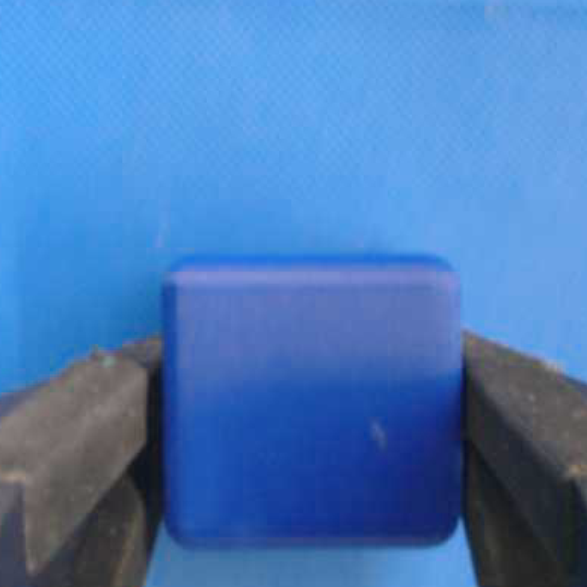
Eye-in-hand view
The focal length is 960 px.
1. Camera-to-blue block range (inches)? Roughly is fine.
roughly 5 in
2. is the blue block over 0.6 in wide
yes
